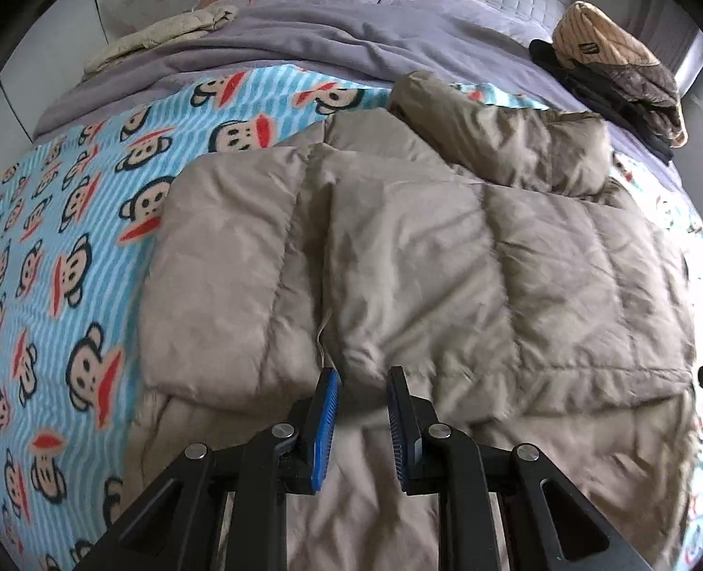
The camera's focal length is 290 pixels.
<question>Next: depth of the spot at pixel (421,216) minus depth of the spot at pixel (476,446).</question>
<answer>90 millimetres.</answer>
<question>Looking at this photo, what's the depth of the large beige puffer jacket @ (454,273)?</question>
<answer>143 millimetres.</answer>
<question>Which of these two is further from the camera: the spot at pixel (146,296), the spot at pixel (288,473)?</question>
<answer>The spot at pixel (146,296).</answer>
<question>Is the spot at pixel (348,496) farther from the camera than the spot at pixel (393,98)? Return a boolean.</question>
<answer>False</answer>
